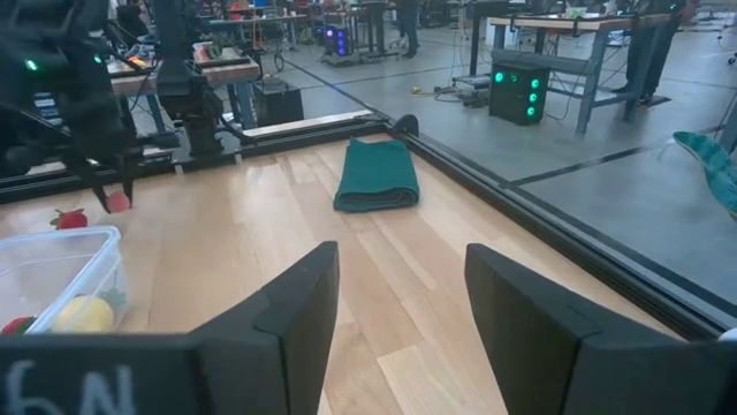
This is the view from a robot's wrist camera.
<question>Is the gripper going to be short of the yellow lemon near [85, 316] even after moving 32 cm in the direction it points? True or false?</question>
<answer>false</answer>
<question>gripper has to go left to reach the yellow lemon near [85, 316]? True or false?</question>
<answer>true</answer>
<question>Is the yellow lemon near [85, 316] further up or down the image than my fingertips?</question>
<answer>down</answer>
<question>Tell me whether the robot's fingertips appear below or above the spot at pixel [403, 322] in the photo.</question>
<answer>above</answer>
